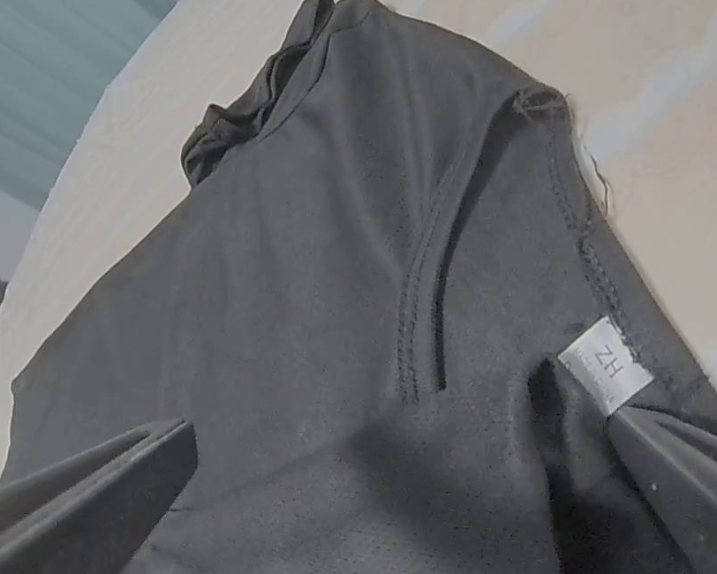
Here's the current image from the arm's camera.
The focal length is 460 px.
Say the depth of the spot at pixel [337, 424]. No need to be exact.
I'd estimate 15 centimetres.
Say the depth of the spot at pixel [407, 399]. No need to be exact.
Somewhere near 14 centimetres.
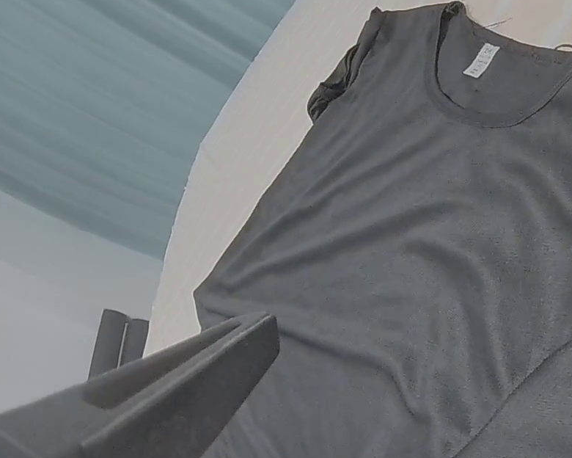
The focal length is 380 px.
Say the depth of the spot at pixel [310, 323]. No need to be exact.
I'd estimate 36 centimetres.
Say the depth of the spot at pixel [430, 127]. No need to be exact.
Somewhere near 28 centimetres.
